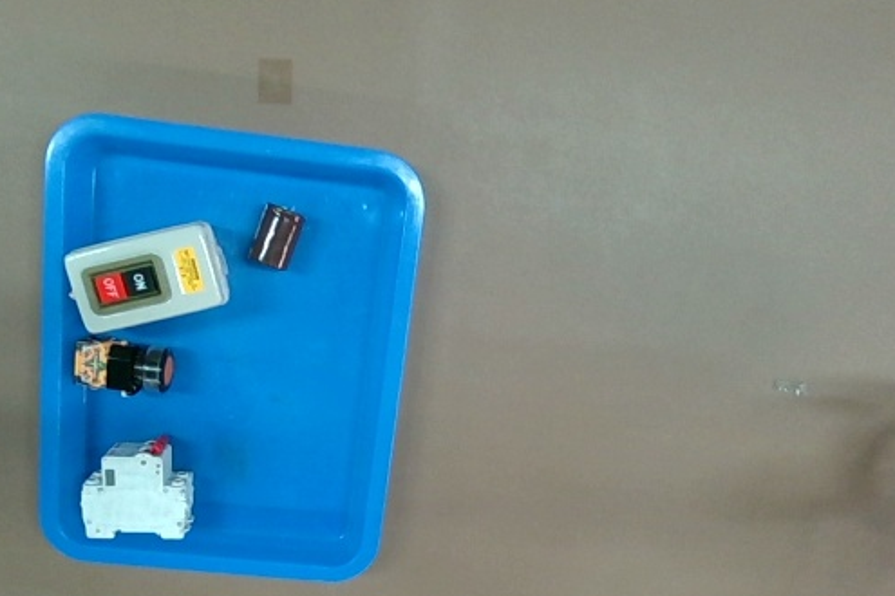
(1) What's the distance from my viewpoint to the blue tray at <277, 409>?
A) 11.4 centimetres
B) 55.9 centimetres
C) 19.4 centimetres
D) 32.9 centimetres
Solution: B
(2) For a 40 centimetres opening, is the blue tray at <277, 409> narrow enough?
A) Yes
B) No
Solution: A
